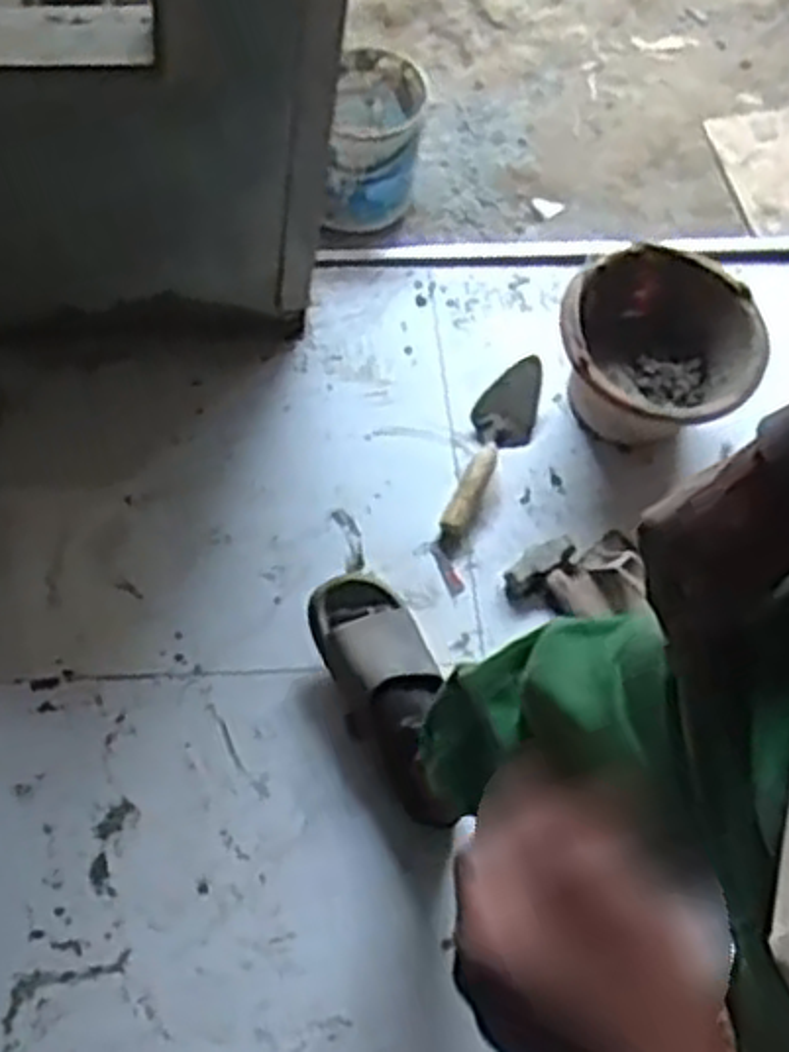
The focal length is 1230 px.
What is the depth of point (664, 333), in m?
1.572
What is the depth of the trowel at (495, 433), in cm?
162.5
